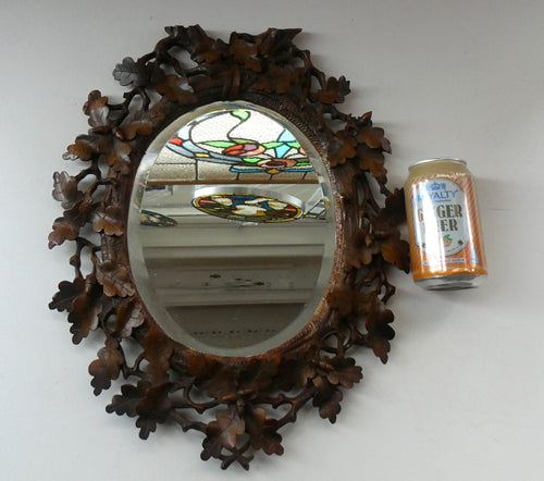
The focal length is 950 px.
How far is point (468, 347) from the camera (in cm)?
92.3
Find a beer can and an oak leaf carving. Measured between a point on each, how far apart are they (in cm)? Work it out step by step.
Beer can: at (444, 225), depth ~ 88.8 cm
Oak leaf carving: at (86, 310), depth ~ 87.6 cm
Gap across the image ~ 34.2 cm
Depth gap = 88.8 - 87.6 = 1.2 cm
Total distance = sqrt(gap across the image**2 + depth gap**2) = sqrt(34.2**2 + 1.2**2) = 34.2 cm
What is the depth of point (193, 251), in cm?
90.6
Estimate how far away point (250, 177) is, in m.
0.928
